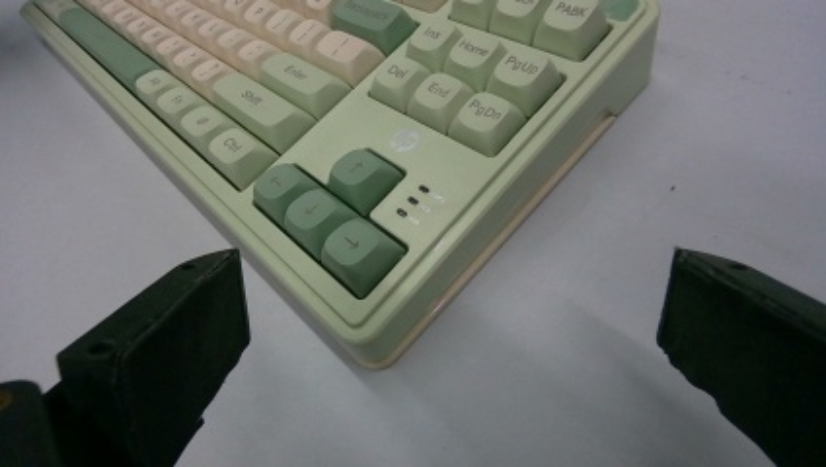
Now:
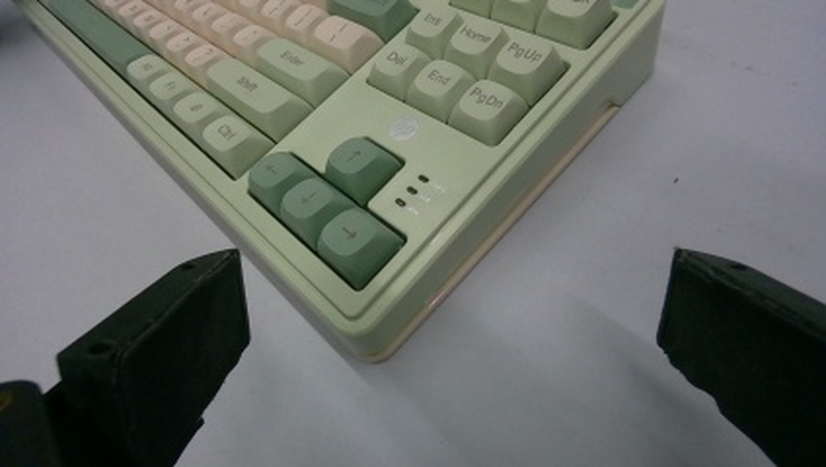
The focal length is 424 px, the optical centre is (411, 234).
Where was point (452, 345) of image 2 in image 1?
[454, 352]
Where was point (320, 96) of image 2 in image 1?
[323, 109]
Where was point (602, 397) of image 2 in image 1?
[602, 403]
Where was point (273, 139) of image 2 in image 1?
[277, 151]
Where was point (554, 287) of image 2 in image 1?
[553, 294]
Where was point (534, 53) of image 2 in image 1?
[531, 65]
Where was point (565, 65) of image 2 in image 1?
[562, 76]
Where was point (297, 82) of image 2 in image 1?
[300, 96]
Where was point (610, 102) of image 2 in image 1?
[607, 111]
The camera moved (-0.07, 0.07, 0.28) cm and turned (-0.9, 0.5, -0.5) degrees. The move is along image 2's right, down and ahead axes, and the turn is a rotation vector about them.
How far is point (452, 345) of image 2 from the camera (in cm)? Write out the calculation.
Match in image 1: (454, 352)
Lens distortion: small
Without the rotation = (454, 352) rotated by (0.9, -0.5, 0.5) degrees = (449, 345)
Disparity in x = 449 - 452 = -3 px, too small to triangulate
Estimated depth: about 12.1 cm
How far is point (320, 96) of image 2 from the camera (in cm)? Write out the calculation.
Match in image 1: (323, 109)
Lens distortion: small
Without the rotation = (323, 109) rotated by (0.9, -0.5, 0.5) degrees = (320, 101)
Disparity in y = 101 - 96 = 5 px, too small to triangulate
Estimated depth: about 15.0 cm
